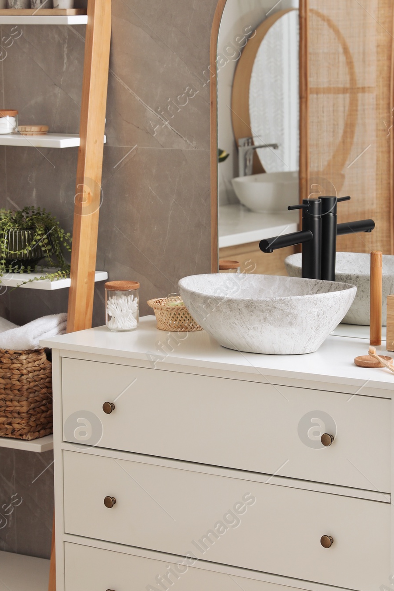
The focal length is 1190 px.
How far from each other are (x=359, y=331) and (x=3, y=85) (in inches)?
52.3

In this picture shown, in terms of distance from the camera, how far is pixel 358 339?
9.53 feet

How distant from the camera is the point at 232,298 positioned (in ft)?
8.77

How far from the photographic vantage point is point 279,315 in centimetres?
261

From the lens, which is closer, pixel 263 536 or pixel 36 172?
pixel 263 536

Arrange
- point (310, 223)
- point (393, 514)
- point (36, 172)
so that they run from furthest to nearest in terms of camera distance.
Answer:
point (36, 172) > point (310, 223) > point (393, 514)

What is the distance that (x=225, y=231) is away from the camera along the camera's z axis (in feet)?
10.3

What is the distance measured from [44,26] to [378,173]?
1.13 metres

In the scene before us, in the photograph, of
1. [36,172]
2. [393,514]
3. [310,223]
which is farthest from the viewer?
[36,172]

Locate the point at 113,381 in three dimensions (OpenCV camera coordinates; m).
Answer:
(-0.20, 0.21, 2.86)

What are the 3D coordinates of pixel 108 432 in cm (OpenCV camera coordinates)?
(-21, 33, 288)

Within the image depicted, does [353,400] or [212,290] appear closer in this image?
[353,400]

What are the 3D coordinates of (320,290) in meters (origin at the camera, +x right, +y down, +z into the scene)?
(0.30, -0.01, 2.87)

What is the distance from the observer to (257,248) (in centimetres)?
307

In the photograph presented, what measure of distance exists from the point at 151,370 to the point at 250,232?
518 millimetres

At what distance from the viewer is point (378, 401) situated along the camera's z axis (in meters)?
2.47

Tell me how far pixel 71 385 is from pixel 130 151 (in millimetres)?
735

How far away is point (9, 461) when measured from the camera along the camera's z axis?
12.0 feet

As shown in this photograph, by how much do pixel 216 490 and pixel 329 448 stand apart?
1.03 ft

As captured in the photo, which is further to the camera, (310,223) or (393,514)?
(310,223)

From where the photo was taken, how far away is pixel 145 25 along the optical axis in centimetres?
323

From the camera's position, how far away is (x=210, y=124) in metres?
3.14

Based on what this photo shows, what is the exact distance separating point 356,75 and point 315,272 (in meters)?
0.49
